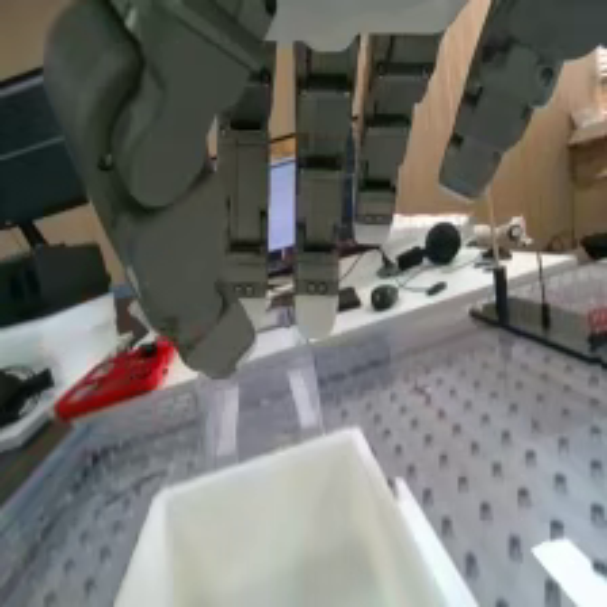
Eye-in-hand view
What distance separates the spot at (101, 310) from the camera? approx. 123.0 cm
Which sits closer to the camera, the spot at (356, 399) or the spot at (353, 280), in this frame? the spot at (356, 399)
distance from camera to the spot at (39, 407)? approx. 83.4 cm
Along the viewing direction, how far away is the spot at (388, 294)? approx. 88.3 cm
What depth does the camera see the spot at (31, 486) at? approx. 36.0 cm
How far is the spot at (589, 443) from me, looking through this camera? approx. 24.0 cm
